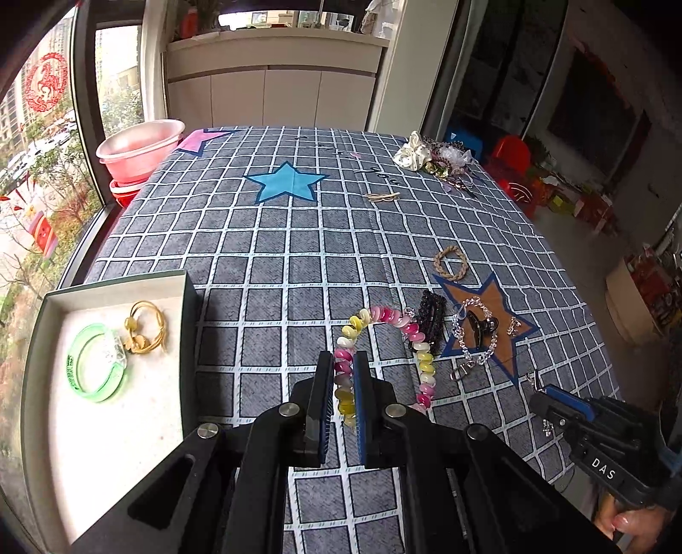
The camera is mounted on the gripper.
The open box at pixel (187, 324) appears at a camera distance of 0.186 metres.
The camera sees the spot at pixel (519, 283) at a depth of 0.319 metres.
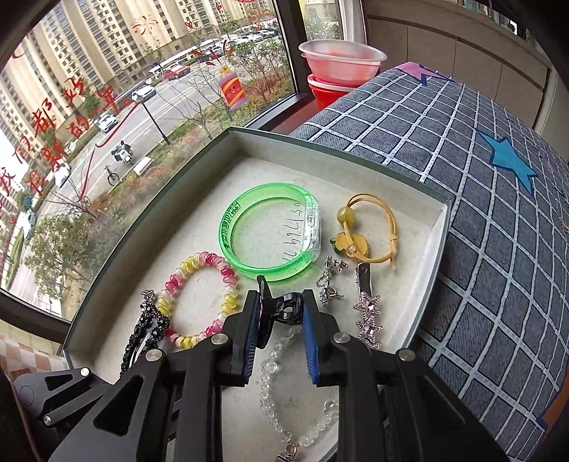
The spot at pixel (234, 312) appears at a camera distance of 0.135 metres.
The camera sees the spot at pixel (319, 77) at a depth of 0.752 metres.
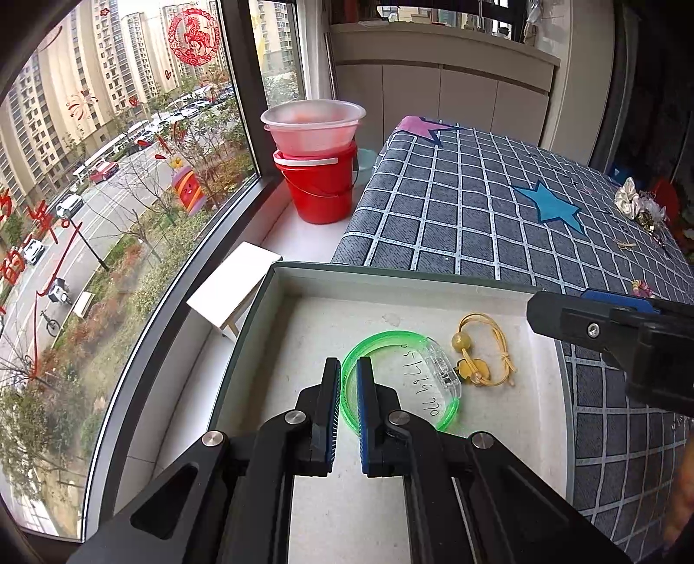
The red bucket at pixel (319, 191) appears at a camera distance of 0.968 metres.
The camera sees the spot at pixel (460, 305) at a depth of 0.187 metres.
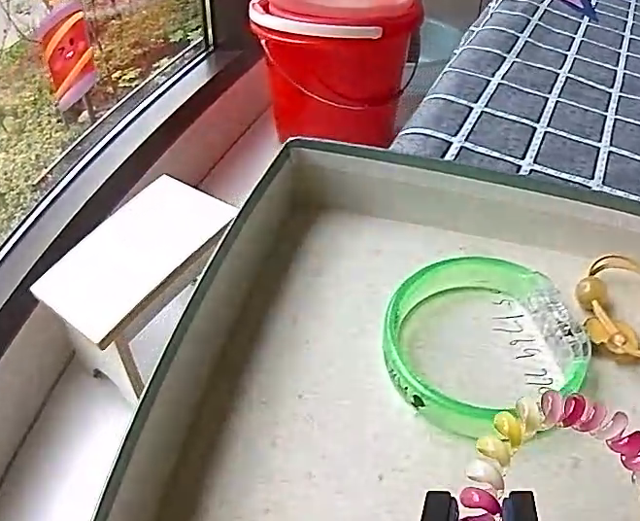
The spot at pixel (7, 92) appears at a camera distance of 0.763 metres.
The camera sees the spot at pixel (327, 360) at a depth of 0.215 metres.
